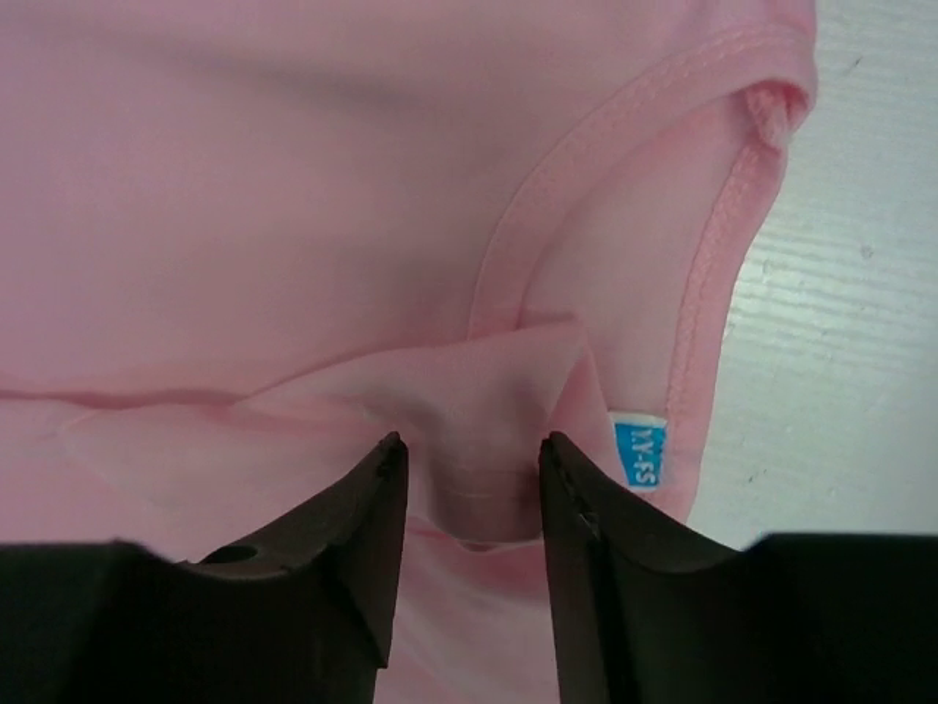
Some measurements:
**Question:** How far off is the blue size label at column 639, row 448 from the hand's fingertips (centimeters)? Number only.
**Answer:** 5

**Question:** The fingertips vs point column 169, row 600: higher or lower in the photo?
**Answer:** higher

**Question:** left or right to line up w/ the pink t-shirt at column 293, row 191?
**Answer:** left

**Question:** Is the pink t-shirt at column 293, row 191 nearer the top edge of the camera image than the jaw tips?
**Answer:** yes

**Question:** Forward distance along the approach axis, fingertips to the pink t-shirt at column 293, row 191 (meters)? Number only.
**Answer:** 0.06

